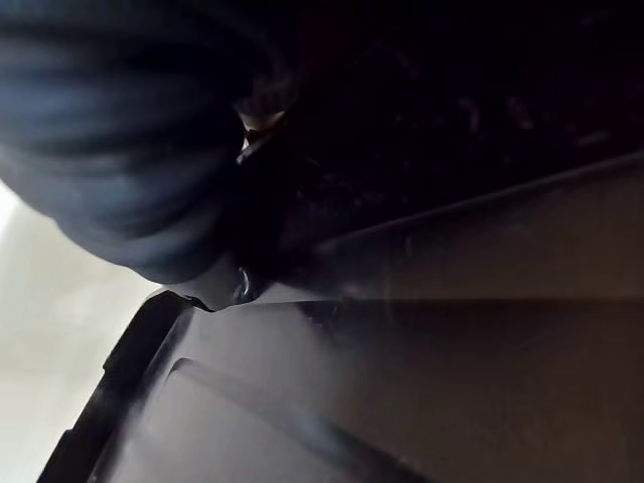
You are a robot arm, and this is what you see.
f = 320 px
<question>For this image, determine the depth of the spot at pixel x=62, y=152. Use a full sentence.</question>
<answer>The distance from the camera to the spot at pixel x=62, y=152 is 2.4 inches.</answer>
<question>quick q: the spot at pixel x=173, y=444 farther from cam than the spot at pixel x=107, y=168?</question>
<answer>yes</answer>
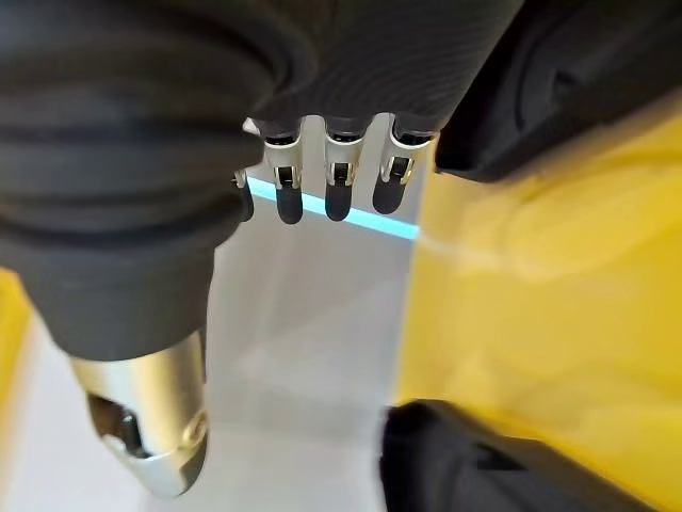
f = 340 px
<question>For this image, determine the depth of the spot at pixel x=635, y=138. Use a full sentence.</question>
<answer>The distance from the camera to the spot at pixel x=635, y=138 is 6.3 inches.</answer>
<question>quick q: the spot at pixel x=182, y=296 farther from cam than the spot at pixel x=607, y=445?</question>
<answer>no</answer>
